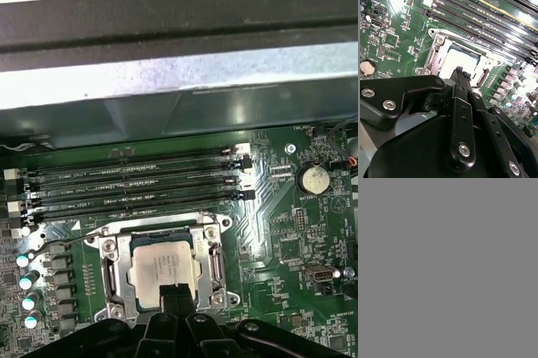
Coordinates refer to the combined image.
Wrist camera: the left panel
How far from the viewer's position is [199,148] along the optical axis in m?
0.206

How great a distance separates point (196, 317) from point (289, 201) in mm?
131

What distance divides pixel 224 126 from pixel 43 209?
0.430ft

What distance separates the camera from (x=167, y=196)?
0.204 meters

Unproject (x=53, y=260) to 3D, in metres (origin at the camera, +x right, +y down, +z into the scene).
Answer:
(-0.083, 0.054, 0.189)

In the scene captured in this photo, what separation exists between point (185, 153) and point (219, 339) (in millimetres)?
130

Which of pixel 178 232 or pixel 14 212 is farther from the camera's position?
pixel 178 232

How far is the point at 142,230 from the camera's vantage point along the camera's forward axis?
20.0 cm

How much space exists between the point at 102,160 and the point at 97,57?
14.9 centimetres

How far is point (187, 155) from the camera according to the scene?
205mm

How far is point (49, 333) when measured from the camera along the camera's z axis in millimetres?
195

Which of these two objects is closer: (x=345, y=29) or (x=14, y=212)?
(x=345, y=29)

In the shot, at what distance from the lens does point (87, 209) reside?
19.7cm

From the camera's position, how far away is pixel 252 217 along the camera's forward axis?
0.700 feet

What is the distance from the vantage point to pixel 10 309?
19.2 centimetres

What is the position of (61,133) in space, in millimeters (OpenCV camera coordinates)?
(-63, -25, 156)

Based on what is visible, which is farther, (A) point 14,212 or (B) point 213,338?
(A) point 14,212

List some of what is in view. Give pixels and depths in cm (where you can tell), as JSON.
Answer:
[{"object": "coin battery", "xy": [312, 180], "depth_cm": 21.3}, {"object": "thin wire lever", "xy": [61, 241]}, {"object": "cpu cover", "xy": [212, 262], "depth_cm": 20.4}]
